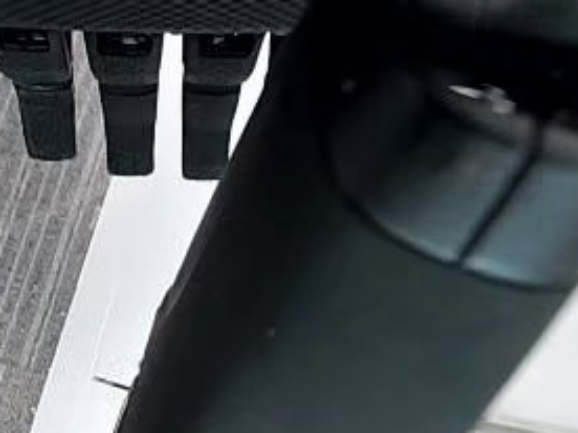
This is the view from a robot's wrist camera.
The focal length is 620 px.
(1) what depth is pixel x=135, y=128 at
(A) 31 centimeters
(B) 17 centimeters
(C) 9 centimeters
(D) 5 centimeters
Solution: (B) 17 centimeters
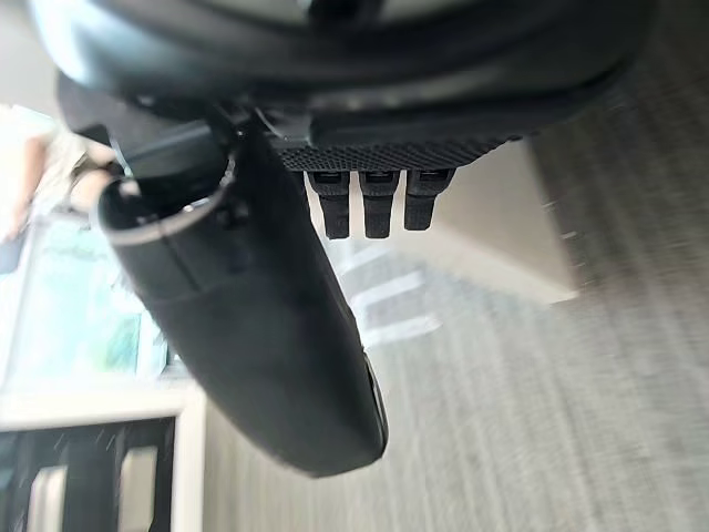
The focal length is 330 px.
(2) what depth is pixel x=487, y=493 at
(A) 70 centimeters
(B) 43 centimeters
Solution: (A) 70 centimeters
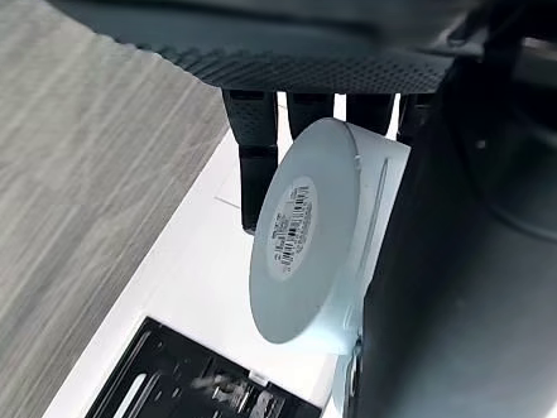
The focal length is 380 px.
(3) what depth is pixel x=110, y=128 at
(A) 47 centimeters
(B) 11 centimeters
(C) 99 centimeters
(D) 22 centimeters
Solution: (C) 99 centimeters
